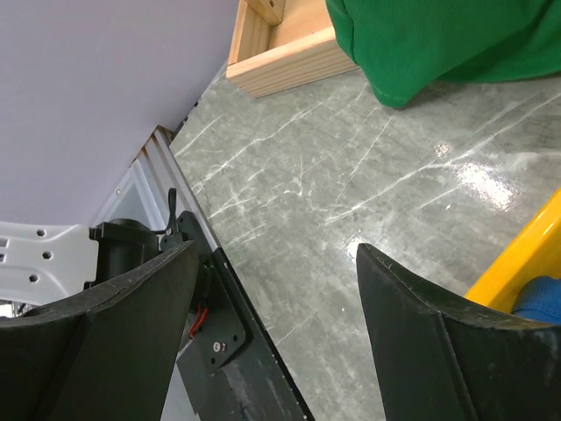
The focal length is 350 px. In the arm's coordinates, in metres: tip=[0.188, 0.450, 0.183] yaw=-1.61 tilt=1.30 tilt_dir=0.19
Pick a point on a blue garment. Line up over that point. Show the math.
Blue garment: pixel (538, 302)
Where the gripper would land: (411, 288)
Error right in the picture ≈ 0.083 m
Error up in the picture ≈ -0.017 m
Picture right, in the arm's axes = (cos(yaw), sin(yaw)) = (cos(-1.61), sin(-1.61)) = (-0.039, -0.999)
Picture up, in the arm's axes = (-sin(yaw), cos(yaw)) = (0.999, -0.039)
Move = error right × picture right + error up × picture up = 0.083 × (-0.039, -0.999) + (-0.017) × (0.999, -0.039) = (-0.020, -0.082) m
Target = tip + move = (0.188, 0.450) + (-0.020, -0.082) = (0.168, 0.368) m
Distance to move = √((-0.020)² + (-0.082)²) = 0.084 m
Already lined up (within 0.02 m)? 0.084 ≥ 0.02, so no
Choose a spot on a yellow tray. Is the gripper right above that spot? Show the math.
Yellow tray: pixel (532, 256)
Where the gripper would land: (411, 288)
Error right in the picture ≈ 0.086 m
Error up in the picture ≈ 0.004 m
Picture right, in the arm's axes = (cos(yaw), sin(yaw)) = (cos(-1.61), sin(-1.61)) = (-0.039, -0.999)
Picture up, in the arm's axes = (-sin(yaw), cos(yaw)) = (0.999, -0.039)
Move = error right × picture right + error up × picture up = 0.086 × (-0.039, -0.999) + 0.004 × (0.999, -0.039) = (0.001, -0.086) m
Target = tip + move = (0.188, 0.450) + (0.001, -0.086) = (0.189, 0.364) m
Distance to move = √(0.001² + (-0.086)²) = 0.086 m
Lined up (within 0.02 m)? 0.086 ≥ 0.02, so no
